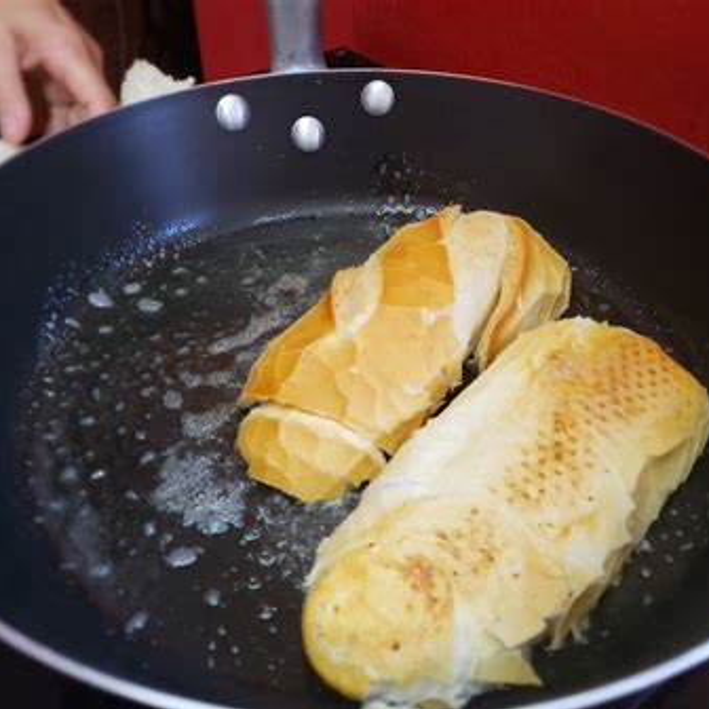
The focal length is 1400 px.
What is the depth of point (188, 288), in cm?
48.6
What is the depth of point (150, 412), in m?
0.441
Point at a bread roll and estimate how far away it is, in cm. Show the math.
Location: (503, 518)
Edges: (334, 686), (663, 353)
Size in the image = sqrt((663 - 334)^2 + (686 - 353)^2) = 468 px
True size ≈ 12.7 cm
Depth = focal length * true size / size in the image = 1400 * 12.7 / 468 = 38.0 cm
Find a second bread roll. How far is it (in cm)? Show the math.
Location: (391, 347)
Edges: (252, 465), (530, 228)
Size in the image = sqrt((530 - 252)^2 + (465 - 228)^2) = 365 px
True size ≈ 11.3 cm
Depth = focal length * true size / size in the image = 1400 * 11.3 / 365 = 43.3 cm
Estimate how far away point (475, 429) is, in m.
0.402
